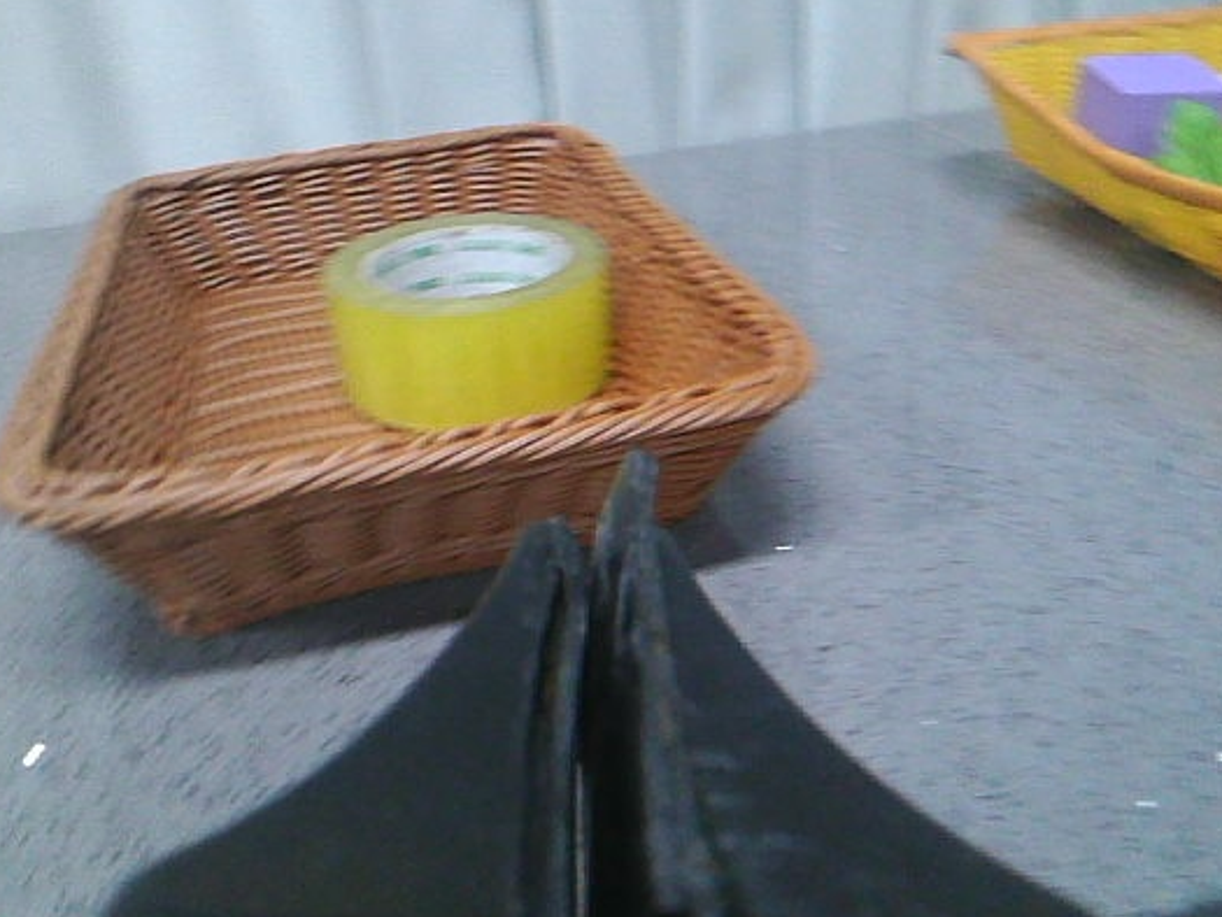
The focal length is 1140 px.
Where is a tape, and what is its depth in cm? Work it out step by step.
Pixel: (471, 317)
Edges: (338, 338), (608, 297)
Apparent size = sqrt((608 - 338)**2 + (338 - 297)**2) = 273 px
Real size ~ 10.3 cm
Depth = focal length * real size / apparent size = 1140 * 10.3 / 273 = 43.0 cm
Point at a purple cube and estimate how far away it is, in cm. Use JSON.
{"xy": [1127, 91], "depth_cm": 58.5}
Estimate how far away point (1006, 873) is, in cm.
6.4
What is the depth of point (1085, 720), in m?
0.30
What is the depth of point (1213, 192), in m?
0.47
